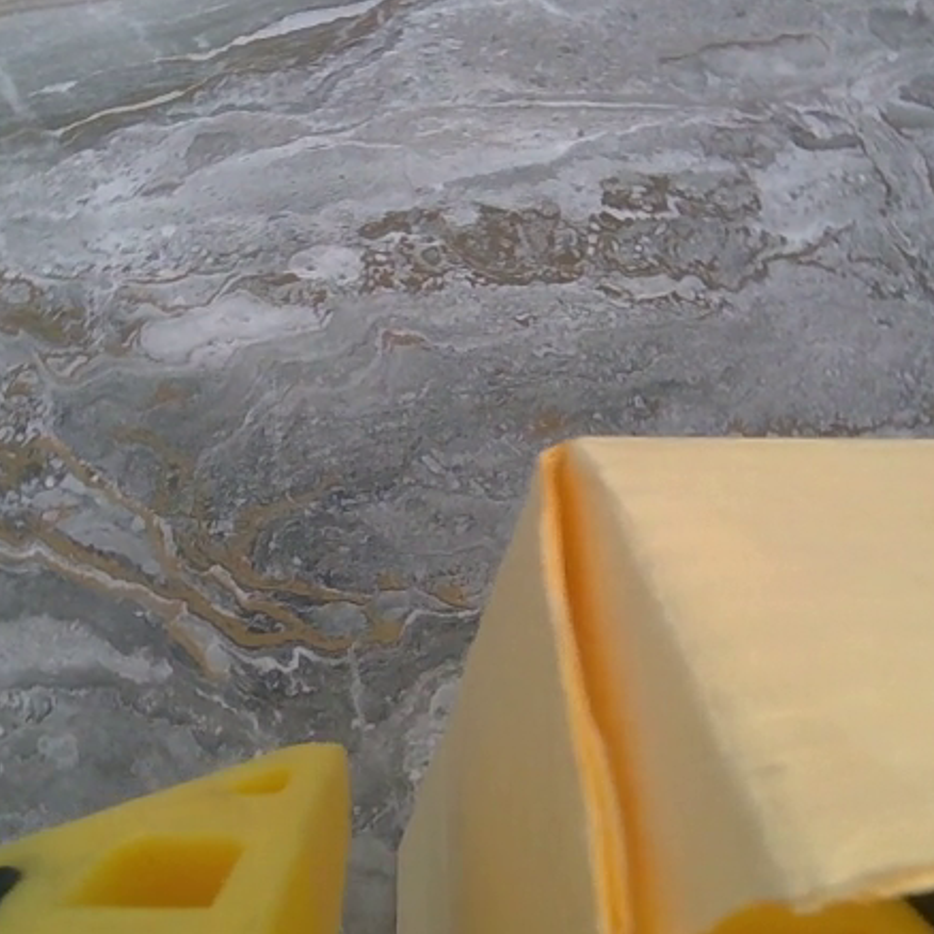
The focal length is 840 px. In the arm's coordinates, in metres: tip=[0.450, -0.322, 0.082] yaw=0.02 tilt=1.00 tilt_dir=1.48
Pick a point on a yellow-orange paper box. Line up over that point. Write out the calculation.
Yellow-orange paper box: at (706, 738)
Going straight down, the gripper lands at: (402, 847)
Gap right in the picture ≈ 0.012 m
Gap up in the picture ≈ -0.003 m
Picture right, in the arm's axes = (cos(yaw), sin(yaw)) = (cos(0.02), sin(0.02)) = (1.000, 0.020)
Picture up, in the arm's axes = (-sin(yaw), cos(yaw)) = (-0.020, 1.000)
Move = gap right × picture right + gap up × picture up = 0.012 × (1.000, 0.020) + (-0.003) × (-0.020, 1.000) = (0.012, -0.003) m
New position = tip + move = (0.450, -0.322) + (0.012, -0.003) = (0.462, -0.325) m
Length of the move = √(0.012² + (-0.003)²) = 0.012 m
Lined up to begin with (within 0.02 m)? 0.012 < 0.02, so yes
